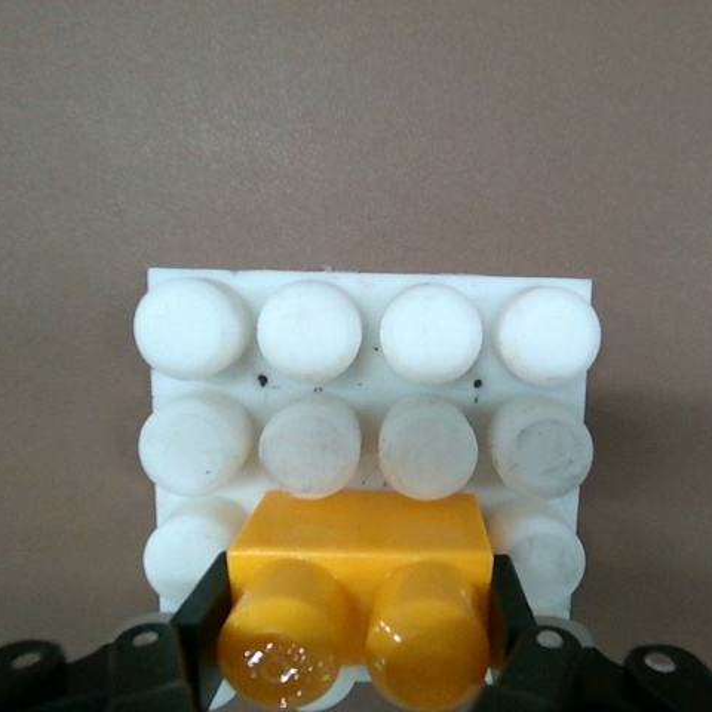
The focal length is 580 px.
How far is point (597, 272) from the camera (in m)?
0.173
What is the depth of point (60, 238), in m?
0.168
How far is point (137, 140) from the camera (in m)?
0.165
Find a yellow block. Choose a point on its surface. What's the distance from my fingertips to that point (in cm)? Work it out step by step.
Where the fingertips would meet: pixel (364, 579), depth ~ 16.4 cm
Yellow block: pixel (368, 533), depth ~ 14.0 cm
Ahead = object depth - fingertip depth = 14.0 - 16.4 = -2.4 cm
Right of the fingertips ~ 0.3 cm
Down from the fingertips ~ -2.1 cm
Total distance = sqrt(ahead**2 + right**2 + down**2) = sqrt((-2.4)**2 + 0.3**2 + (-2.1)**2) = 3.2 cm
